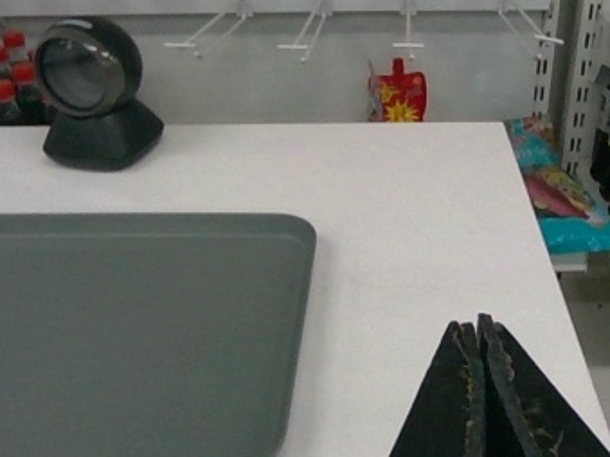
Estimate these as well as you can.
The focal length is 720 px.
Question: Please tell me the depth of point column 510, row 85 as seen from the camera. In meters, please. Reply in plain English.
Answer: Point column 510, row 85 sits 1.169m from the camera.

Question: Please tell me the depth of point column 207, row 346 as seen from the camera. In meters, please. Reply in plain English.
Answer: Point column 207, row 346 sits 0.486m from the camera.

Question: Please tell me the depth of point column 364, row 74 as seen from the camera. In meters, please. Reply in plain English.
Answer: Point column 364, row 74 sits 1.180m from the camera.

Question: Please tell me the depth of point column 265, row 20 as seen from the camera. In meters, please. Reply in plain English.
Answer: Point column 265, row 20 sits 1.147m from the camera.

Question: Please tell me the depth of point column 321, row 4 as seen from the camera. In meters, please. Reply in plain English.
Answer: Point column 321, row 4 sits 1.112m from the camera.

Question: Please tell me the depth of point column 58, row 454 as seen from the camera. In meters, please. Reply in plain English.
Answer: Point column 58, row 454 sits 0.428m from the camera.

